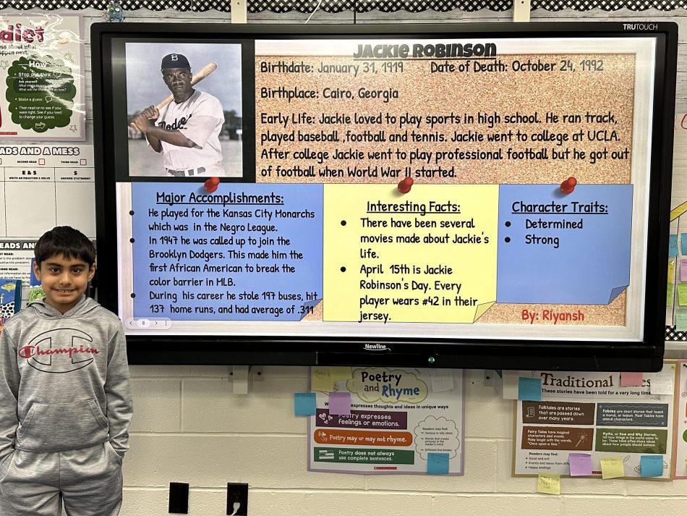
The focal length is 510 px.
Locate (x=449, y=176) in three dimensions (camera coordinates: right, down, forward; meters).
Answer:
(0.31, -0.24, 1.52)

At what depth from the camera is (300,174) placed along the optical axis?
1538mm

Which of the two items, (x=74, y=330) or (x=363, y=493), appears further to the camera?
(x=363, y=493)

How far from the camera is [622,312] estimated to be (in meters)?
1.51

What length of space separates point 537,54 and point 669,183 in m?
0.53

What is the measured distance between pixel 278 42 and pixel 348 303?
2.60ft

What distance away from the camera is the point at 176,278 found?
1.56m

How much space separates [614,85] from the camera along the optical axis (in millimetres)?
1478

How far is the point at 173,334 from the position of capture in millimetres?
1559

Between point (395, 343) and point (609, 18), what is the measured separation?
3.94ft

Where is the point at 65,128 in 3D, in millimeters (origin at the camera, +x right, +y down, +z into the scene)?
(-894, -416, 1665)

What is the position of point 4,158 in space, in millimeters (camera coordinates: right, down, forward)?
(-1098, -321, 1680)

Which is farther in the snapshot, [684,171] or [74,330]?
[684,171]

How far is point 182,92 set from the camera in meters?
1.52

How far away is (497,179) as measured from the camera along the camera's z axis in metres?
1.51

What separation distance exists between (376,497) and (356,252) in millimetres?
854

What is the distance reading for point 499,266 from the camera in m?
1.53

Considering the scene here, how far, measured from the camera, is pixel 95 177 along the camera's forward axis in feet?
5.06

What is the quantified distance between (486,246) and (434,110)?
428 mm

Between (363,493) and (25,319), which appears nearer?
(25,319)

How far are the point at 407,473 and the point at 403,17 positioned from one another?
1488mm
